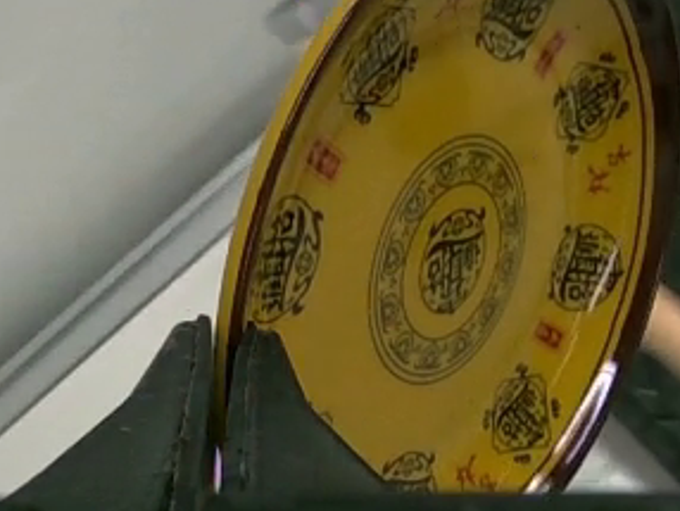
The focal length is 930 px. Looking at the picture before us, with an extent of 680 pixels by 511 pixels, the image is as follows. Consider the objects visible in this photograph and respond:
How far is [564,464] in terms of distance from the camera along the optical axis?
229mm

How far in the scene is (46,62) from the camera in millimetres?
562

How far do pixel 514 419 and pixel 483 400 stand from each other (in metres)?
0.012

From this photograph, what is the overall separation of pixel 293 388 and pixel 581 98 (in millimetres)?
119

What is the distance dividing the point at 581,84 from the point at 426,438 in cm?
8.4

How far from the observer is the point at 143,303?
0.675 m

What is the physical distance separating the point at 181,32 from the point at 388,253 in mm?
491

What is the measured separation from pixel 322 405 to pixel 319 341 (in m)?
0.013

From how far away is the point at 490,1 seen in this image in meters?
0.173

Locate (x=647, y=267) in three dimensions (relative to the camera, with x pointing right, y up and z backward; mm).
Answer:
(75, -3, -235)

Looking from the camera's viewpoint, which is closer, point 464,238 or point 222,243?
point 464,238

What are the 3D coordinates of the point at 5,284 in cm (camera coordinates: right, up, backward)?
(-23.9, -2.0, -65.2)

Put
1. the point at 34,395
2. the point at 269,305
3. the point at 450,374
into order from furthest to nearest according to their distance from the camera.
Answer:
the point at 34,395
the point at 450,374
the point at 269,305

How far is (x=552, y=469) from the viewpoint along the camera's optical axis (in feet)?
0.747

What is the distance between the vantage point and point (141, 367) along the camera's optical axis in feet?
2.114

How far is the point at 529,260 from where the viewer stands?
215 millimetres

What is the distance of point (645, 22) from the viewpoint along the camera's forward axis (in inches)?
8.09

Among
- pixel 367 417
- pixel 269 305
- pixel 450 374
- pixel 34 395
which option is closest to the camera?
pixel 269 305

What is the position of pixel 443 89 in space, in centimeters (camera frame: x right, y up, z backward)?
(1.9, 3.1, -17.3)

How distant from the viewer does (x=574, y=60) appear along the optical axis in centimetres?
19.9

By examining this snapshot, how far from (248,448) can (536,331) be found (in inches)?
5.64

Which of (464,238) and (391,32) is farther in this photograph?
(464,238)

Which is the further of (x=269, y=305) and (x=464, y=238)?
(x=464, y=238)
